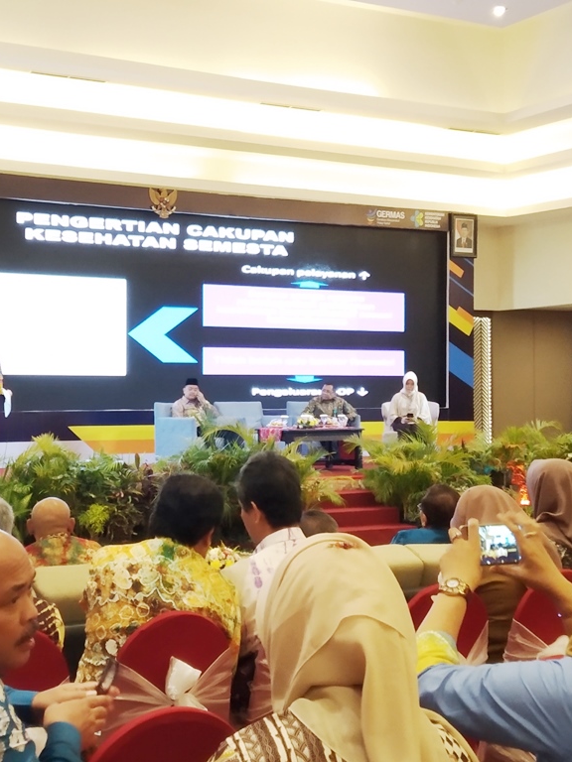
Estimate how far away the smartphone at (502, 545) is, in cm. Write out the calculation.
Edges: (479, 545), (518, 545)
True span across the view ≈ 6.8 cm
Span in pixels = 518 − 479 = 39 px
Focal length ≈ 760 px
Distance from the camera = focal length × true span ÷ span in pixels = 760 × 6.8 ÷ 39 = 132.5 cm
